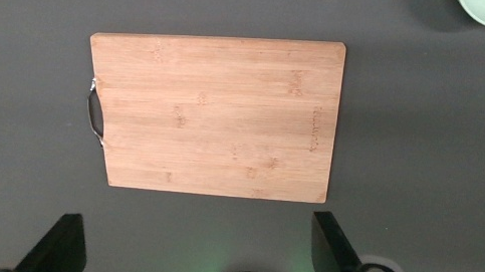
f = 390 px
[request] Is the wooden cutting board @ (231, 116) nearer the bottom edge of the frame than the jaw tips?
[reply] no
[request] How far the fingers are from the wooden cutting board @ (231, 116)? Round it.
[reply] 37 cm
